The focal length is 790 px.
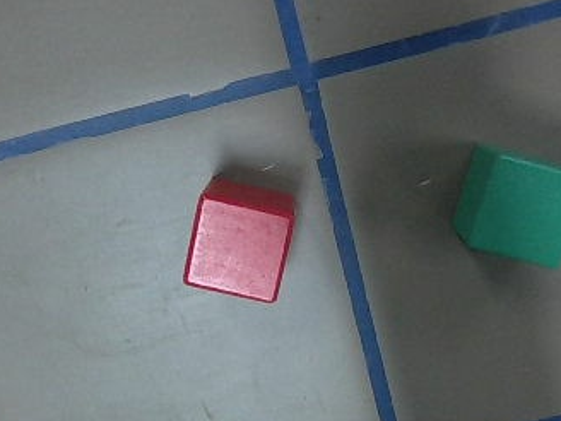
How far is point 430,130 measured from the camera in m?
0.438

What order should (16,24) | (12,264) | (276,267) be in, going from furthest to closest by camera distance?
(12,264) → (16,24) → (276,267)

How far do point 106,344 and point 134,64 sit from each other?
0.534 feet

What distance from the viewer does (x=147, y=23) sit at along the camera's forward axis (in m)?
0.428

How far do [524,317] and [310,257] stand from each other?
13.1 centimetres

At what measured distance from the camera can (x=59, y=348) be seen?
467mm

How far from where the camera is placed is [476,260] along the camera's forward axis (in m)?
0.453

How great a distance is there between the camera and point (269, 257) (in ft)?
1.318

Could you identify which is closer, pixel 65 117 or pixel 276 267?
pixel 276 267

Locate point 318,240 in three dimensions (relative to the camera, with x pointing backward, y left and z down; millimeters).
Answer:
(-453, -22, 17)

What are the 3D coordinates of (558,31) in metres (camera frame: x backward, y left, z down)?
(-0.426, -0.147, -0.094)

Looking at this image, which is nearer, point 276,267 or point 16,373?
point 276,267

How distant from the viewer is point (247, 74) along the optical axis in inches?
17.06

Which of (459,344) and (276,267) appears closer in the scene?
(276,267)

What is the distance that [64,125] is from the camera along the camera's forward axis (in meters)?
0.440

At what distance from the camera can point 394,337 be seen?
46.4 cm

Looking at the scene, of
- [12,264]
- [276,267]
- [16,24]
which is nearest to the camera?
[276,267]

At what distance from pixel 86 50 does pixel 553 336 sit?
310 millimetres

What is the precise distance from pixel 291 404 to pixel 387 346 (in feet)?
0.224

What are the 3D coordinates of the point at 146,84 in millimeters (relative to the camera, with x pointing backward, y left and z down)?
(-435, 72, -67)

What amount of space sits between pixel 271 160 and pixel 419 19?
0.355ft

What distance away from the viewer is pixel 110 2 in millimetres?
426

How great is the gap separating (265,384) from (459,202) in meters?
0.156
